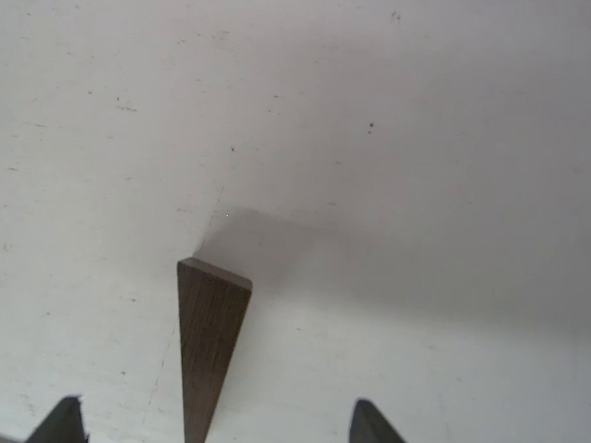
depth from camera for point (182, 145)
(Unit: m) 0.172 m
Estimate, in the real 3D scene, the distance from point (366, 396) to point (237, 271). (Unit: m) 0.063 m
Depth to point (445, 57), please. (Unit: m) 0.186 m
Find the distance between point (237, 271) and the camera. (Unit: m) 0.173 m
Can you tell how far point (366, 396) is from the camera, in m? 0.178 m
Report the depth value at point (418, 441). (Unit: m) 0.180 m
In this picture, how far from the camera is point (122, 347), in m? 0.167 m
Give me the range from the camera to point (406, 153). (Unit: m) 0.183 m
